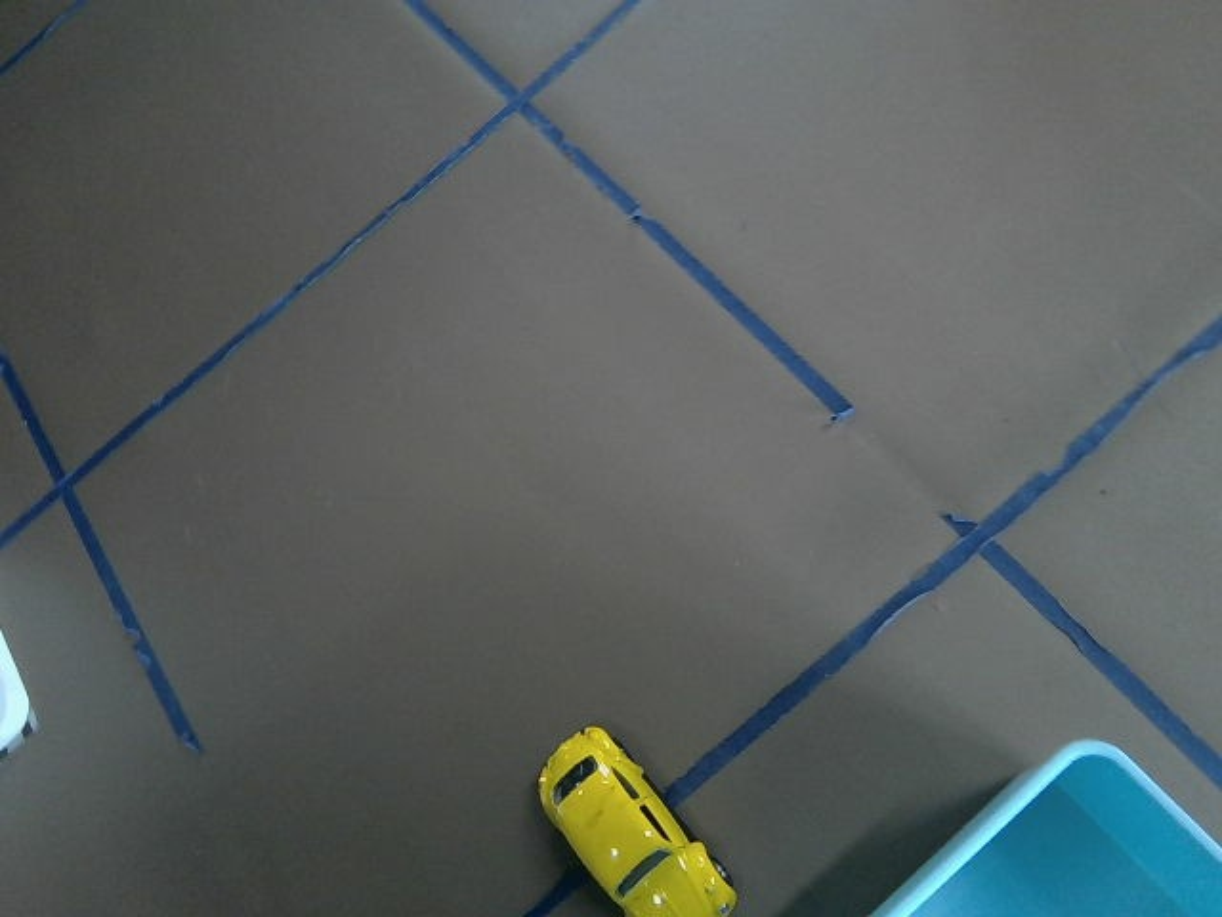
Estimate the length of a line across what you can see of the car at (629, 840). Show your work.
Real size ≈ 4.4 cm
Edges: (590, 873), (666, 811)
Size in pixels = √((666 − 590)² + (873 − 811)²) = 98 px
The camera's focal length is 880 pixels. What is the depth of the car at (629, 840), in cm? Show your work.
Depth = focal length × real size ÷ size in pixels = 880 × 4.4 ÷ 98 = 39.5 cm
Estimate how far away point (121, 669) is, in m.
0.530
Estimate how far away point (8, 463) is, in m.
0.604
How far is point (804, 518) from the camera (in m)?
0.454
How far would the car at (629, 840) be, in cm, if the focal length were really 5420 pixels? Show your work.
Depth = focal length × real size ÷ size in pixels = 5420 × 4.4 ÷ 98 = 243.3 cm
